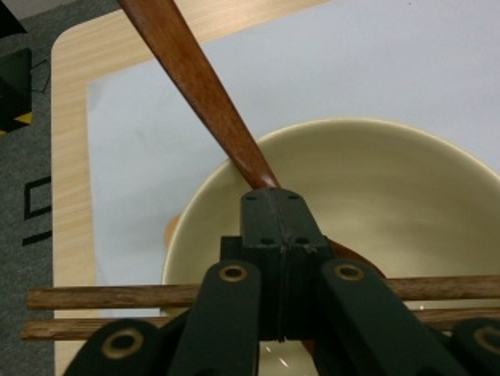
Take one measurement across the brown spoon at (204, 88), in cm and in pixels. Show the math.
True size ≈ 1.3 cm
Edge pixels: (187, 100), (218, 80)
Apparent size = √((218 − 187)² + (100 − 80)²) = 37 px
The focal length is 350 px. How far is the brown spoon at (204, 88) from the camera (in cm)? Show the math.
Depth = focal length × true size ÷ apparent size = 350 × 1.3 ÷ 37 = 12.3 cm
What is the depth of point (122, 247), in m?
0.201
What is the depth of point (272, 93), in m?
0.221
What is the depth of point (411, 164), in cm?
12.8
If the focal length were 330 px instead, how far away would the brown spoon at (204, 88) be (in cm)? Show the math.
Depth = focal length × true size ÷ apparent size = 330 × 1.3 ÷ 37 = 11.6 cm
